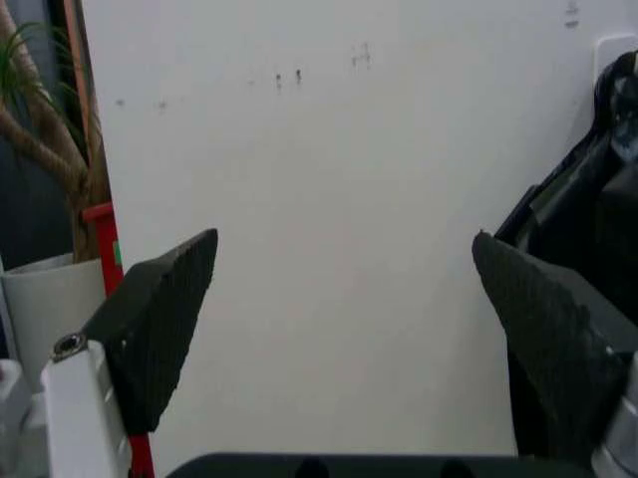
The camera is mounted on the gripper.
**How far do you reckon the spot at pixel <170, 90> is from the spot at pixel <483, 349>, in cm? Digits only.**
56.6

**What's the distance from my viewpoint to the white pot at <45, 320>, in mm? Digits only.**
737

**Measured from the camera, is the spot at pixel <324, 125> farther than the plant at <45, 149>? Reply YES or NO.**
NO

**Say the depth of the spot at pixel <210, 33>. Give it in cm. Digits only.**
48.8

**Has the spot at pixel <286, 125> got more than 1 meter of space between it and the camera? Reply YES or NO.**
NO

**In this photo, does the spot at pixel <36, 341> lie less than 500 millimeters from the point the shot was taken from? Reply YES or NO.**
NO

